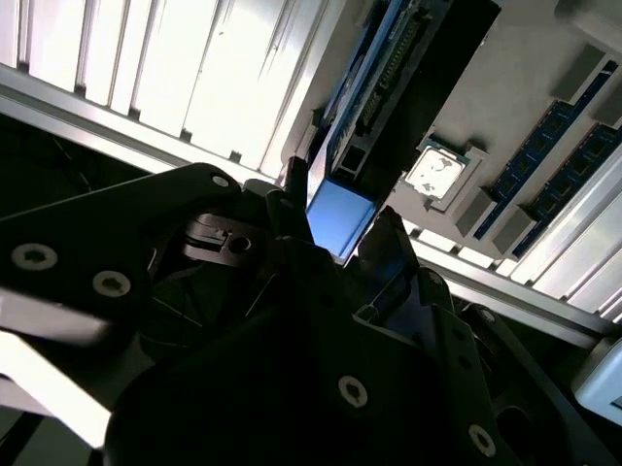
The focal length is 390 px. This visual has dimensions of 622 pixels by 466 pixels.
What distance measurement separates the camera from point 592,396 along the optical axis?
364 mm

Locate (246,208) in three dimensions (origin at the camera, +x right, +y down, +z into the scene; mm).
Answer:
(-18, -7, 111)

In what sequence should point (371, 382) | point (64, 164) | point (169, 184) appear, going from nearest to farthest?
point (371, 382), point (169, 184), point (64, 164)

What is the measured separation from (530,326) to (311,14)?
0.342m

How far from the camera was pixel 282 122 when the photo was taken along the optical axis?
28.1 cm

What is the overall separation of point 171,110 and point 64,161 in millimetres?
1127

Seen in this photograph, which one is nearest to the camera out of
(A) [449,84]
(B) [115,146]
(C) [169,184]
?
(C) [169,184]

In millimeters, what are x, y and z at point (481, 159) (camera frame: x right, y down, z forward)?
(122, -51, 272)

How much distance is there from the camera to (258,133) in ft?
0.940

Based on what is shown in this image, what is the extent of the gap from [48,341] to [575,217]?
0.361m

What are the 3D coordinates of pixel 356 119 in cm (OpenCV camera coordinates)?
(1.6, -3.7, 12.9)

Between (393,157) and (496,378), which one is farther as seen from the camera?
(393,157)

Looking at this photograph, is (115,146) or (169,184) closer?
(169,184)

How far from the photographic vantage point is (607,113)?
25.0 centimetres

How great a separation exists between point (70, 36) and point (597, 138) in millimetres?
364

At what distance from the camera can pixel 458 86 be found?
0.844ft

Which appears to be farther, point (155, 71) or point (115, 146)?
point (115, 146)

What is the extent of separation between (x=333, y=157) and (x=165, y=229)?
0.073m

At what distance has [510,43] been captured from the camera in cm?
24.4

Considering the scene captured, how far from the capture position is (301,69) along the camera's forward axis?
264 mm

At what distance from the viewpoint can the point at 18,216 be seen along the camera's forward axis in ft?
0.223

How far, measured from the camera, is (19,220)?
6.7 cm

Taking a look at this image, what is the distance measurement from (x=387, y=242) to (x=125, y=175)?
1233 mm
